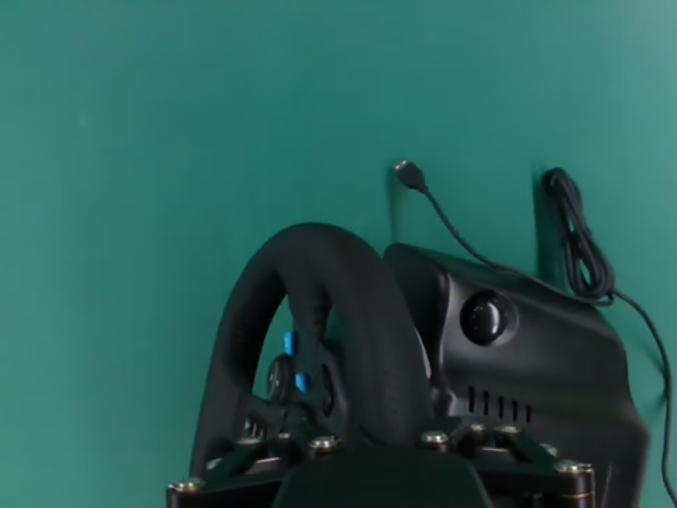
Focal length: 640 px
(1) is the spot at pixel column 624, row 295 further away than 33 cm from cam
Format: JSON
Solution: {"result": true}
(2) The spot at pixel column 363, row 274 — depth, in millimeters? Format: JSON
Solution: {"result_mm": 303}
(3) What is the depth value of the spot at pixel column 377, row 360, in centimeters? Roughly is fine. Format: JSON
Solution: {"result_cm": 27}
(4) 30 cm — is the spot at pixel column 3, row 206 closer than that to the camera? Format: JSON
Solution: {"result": false}
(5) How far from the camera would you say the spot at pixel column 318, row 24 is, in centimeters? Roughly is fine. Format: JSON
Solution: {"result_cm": 52}
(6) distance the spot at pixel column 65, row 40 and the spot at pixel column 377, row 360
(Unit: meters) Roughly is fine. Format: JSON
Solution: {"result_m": 0.43}
